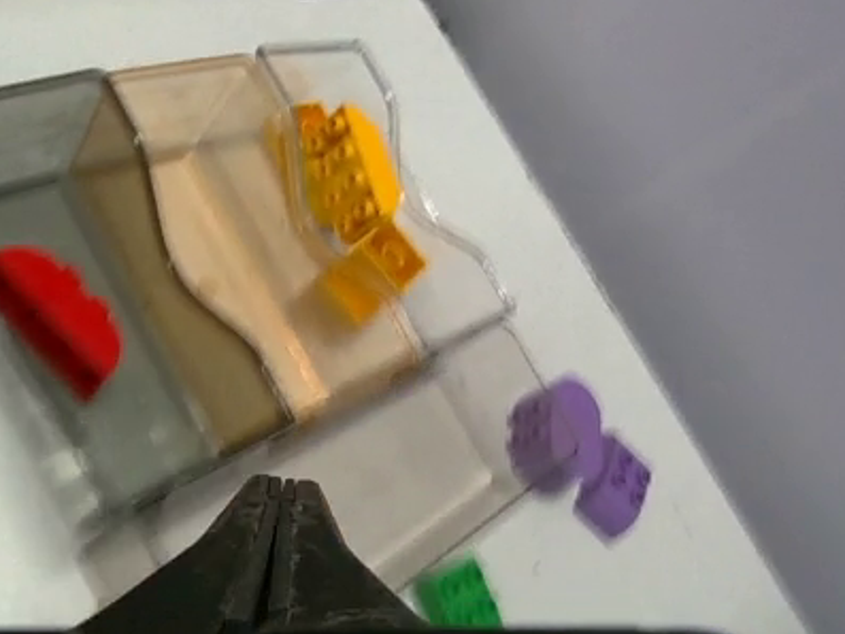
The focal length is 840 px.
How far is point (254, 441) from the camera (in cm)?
31.9
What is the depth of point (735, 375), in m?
0.585
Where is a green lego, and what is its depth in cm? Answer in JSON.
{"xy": [452, 598], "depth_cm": 38.8}
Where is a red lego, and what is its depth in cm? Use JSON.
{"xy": [41, 296], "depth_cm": 31.5}
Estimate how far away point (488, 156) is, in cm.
55.4
